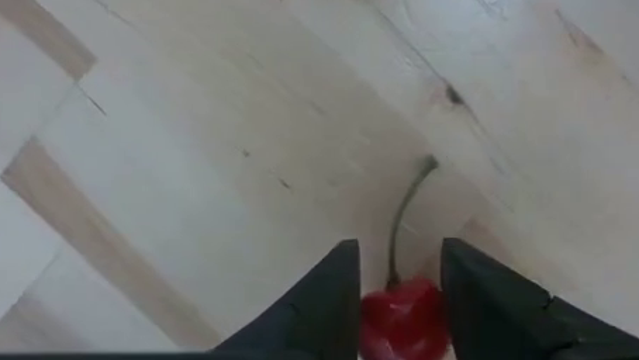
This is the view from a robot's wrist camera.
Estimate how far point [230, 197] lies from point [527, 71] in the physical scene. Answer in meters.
The distance is about 0.082 m.
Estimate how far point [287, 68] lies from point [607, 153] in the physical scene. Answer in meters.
The distance is about 0.083 m.
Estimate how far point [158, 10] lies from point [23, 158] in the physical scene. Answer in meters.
The distance is about 0.055 m.
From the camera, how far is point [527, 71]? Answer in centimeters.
Around 10.8 cm.
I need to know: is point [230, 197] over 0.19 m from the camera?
No.
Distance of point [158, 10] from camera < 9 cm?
No.
